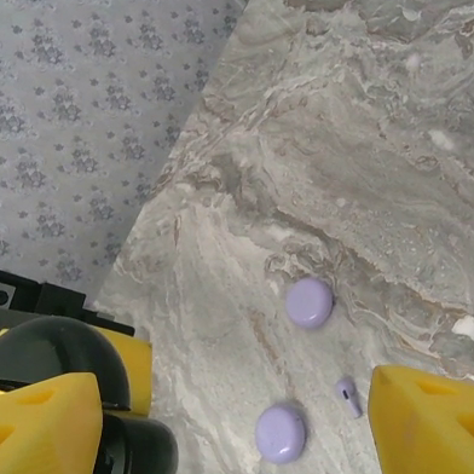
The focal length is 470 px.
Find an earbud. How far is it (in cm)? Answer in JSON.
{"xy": [346, 387], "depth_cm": 40.4}
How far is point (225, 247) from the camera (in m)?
0.593
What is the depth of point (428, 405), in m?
0.072
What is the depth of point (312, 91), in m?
0.600
